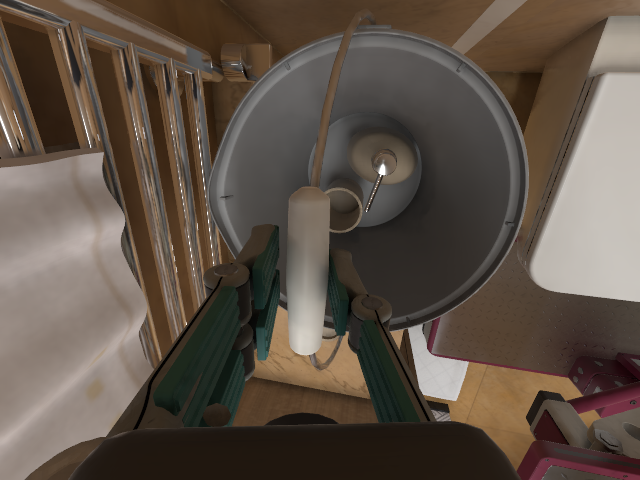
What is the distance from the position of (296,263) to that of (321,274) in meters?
0.013

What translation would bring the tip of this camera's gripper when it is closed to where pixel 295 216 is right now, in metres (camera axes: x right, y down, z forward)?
(-0.002, -0.029, -0.019)

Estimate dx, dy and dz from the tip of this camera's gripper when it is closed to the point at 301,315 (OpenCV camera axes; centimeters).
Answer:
(0.0, 1.7, -0.3)

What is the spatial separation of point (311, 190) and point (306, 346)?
80mm

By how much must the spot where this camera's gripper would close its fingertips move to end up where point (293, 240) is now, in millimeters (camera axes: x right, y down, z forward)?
(-3, -19, -15)

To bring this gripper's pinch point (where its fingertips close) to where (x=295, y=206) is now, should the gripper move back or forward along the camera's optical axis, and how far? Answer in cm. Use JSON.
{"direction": "back", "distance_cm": 2.1}

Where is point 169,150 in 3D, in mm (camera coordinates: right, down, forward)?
(-159, -94, 280)

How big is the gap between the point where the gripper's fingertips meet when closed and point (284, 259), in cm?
22.0

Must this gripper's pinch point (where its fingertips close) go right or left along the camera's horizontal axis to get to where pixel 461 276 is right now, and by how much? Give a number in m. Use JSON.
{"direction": "right", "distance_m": 0.154}

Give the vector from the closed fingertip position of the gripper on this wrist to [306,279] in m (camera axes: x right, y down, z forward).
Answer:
(0.003, -0.002, -0.011)

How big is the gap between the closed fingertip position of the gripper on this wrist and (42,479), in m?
0.100

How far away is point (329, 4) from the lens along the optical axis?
476 millimetres

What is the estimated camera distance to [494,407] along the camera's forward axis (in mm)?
1399

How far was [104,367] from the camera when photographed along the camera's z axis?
0.689 ft

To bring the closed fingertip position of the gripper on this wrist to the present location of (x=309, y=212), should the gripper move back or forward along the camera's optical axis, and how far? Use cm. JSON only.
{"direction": "back", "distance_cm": 2.2}

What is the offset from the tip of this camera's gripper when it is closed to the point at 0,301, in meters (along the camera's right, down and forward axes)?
(-0.164, 0.014, 0.012)

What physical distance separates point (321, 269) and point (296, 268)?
0.037ft

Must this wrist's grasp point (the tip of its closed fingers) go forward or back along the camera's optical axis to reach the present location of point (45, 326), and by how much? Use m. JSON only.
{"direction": "forward", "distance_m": 0.030}

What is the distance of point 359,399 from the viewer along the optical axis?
690 mm

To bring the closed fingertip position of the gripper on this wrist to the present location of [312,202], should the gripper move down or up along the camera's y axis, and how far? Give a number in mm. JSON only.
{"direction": "up", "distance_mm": 35}
